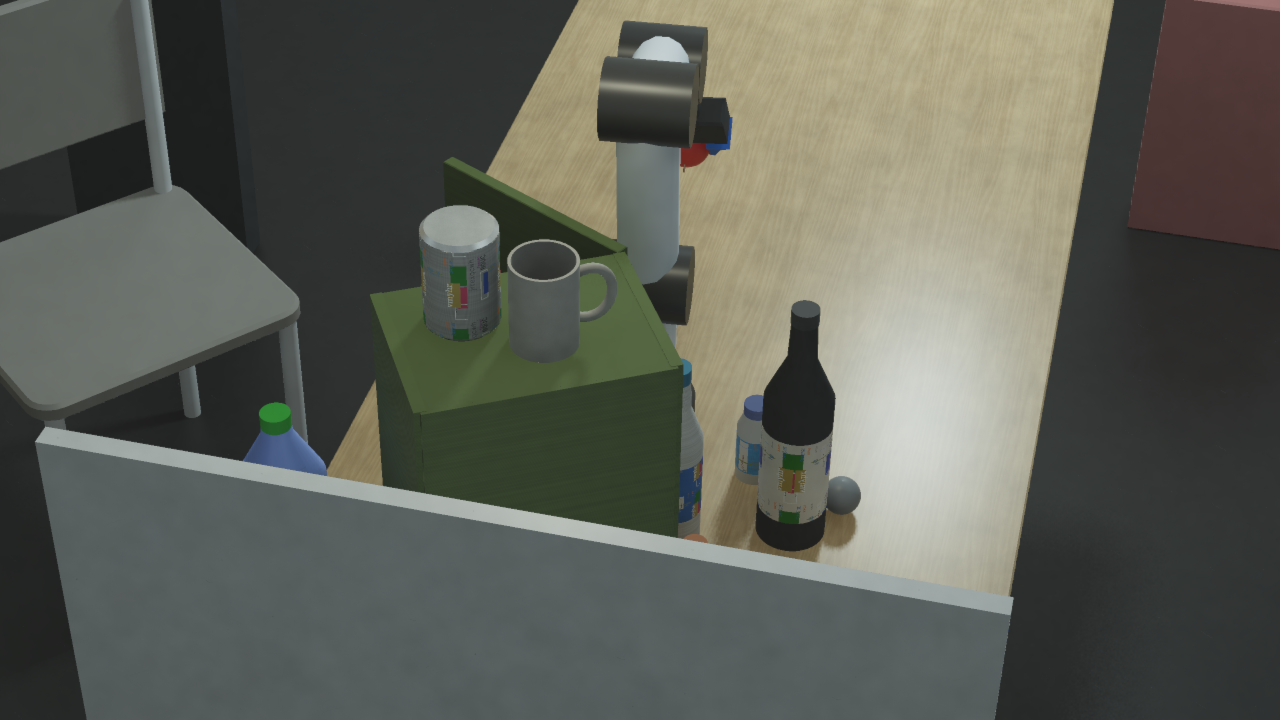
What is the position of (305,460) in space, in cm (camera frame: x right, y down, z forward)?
(-32.2, 9.7, 227.7)

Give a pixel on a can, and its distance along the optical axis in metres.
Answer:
(460, 272), 2.173 metres

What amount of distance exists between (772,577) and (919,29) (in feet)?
5.89

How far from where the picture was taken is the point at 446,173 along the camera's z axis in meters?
2.47

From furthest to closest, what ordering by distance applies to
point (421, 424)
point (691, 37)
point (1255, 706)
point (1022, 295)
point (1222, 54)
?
point (1222, 54)
point (1255, 706)
point (1022, 295)
point (691, 37)
point (421, 424)

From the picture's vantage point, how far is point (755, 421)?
2.61 meters

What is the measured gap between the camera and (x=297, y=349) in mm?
3553

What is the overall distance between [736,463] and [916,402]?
0.842 ft

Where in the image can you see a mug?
[550,299]

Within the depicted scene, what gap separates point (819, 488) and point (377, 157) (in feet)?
7.58

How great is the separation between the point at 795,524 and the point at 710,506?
4.74 inches

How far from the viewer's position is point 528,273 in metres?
2.21

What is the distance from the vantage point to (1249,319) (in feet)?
14.05

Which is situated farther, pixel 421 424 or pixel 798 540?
pixel 798 540

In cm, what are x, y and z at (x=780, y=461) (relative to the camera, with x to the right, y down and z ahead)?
(14.8, 10.7, 249.7)

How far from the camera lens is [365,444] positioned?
2.70m

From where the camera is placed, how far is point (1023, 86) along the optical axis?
3.34 m

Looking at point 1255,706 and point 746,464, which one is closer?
point 746,464

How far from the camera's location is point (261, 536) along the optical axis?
6.308ft
